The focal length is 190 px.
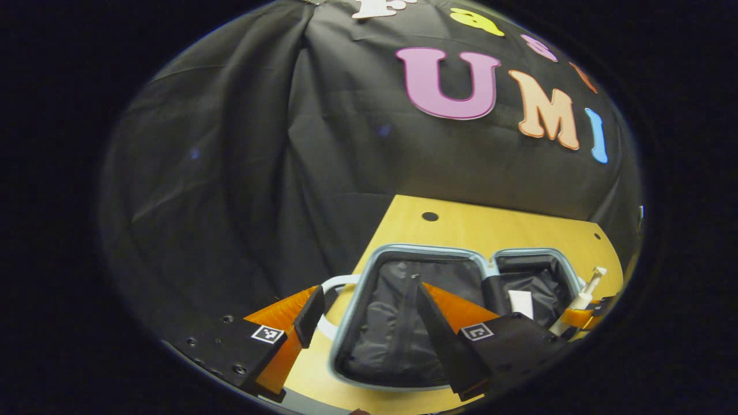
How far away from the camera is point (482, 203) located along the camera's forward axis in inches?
23.55

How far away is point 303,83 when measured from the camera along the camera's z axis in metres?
0.474

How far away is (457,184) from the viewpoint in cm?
59.3

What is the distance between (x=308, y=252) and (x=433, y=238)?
1.893ft

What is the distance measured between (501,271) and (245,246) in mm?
758

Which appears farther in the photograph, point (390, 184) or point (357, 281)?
point (390, 184)

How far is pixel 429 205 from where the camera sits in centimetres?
63.1

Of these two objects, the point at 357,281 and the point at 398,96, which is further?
the point at 398,96

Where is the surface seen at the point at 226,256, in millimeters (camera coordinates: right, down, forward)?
(-477, 170, 467)

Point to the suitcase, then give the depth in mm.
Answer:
(426,248), 355 mm

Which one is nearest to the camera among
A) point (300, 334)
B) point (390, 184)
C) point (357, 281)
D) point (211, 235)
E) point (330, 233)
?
point (300, 334)

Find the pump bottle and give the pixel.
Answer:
[585, 294]

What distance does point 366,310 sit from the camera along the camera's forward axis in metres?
0.257

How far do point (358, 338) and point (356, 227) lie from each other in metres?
0.635

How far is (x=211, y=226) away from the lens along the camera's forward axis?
396mm

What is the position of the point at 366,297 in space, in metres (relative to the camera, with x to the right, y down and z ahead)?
(-0.004, 0.157, 0.269)

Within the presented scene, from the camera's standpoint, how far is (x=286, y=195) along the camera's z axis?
649mm

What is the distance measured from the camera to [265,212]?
23.11 inches

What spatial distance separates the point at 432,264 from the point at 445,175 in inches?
15.36
